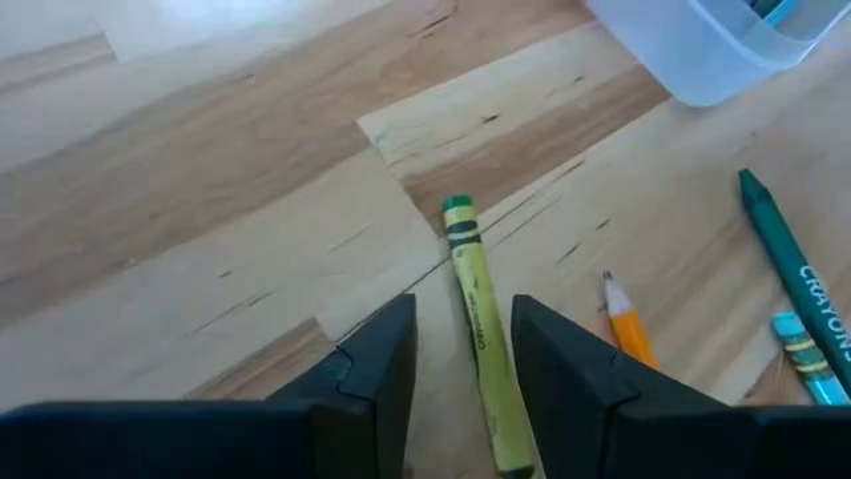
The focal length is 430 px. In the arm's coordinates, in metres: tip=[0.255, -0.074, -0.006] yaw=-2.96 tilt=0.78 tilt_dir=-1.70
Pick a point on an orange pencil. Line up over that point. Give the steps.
Orange pencil: at (625, 327)
Spot straight below the gripper: (468, 318)
Error right in the image ≈ 0.039 m
Error up in the image ≈ -0.002 m
Image right, in the arm's axes = (cos(yaw), sin(yaw)) = (cos(-2.96), sin(-2.96)) = (-0.984, -0.181)
Image up, in the arm's axes = (-sin(yaw), cos(yaw)) = (0.181, -0.984)
Move = error right · image right + error up · image up = 0.039 · (-0.984, -0.181) + (-0.002) · (0.181, -0.984) = (-0.039, -0.005) m
Goal = tip + move = (0.255, -0.074) + (-0.039, -0.005) = (0.216, -0.079) m
Distance to move = √((-0.039)² + (-0.005)²) = 0.039 m
Lined up before moving (within 0.02 m)? 0.039 ≥ 0.02, so no
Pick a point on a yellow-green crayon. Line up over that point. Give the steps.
Yellow-green crayon: at (479, 334)
Spot straight below the gripper: (468, 318)
Error right in the image ≈ -0.001 m
Error up in the image ≈ -0.006 m
Image right, in the arm's axes = (cos(yaw), sin(yaw)) = (cos(-2.96), sin(-2.96)) = (-0.984, -0.181)
Image up, in the arm's axes = (-sin(yaw), cos(yaw)) = (0.181, -0.984)
Move = error right · image right + error up · image up = -0.001 · (-0.984, -0.181) + (-0.006) · (0.181, -0.984) = (0.000, 0.006) m
Goal = tip + move = (0.255, -0.074) + (0.000, 0.006) = (0.255, -0.068) m
Distance to move = √(0.000² + 0.006²) = 0.006 m
Lined up before moving (within 0.02 m)? 0.006 < 0.02, so yes
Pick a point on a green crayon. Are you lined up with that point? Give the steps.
Green crayon: at (785, 253)
Spot straight below the gripper: (468, 318)
Error right in the image ≈ 0.097 m
Error up in the image ≈ 0.022 m
Image right, in the arm's axes = (cos(yaw), sin(yaw)) = (cos(-2.96), sin(-2.96)) = (-0.984, -0.181)
Image up, in the arm's axes = (-sin(yaw), cos(yaw)) = (0.181, -0.984)
Move = error right · image right + error up · image up = 0.097 · (-0.984, -0.181) + 0.022 · (0.181, -0.984) = (-0.091, -0.039) m
Goal = tip + move = (0.255, -0.074) + (-0.091, -0.039) = (0.164, -0.113) m
Distance to move = √((-0.091)² + (-0.039)²) = 0.099 m
Lined up (within 0.02 m)? 0.099 ≥ 0.02, so no
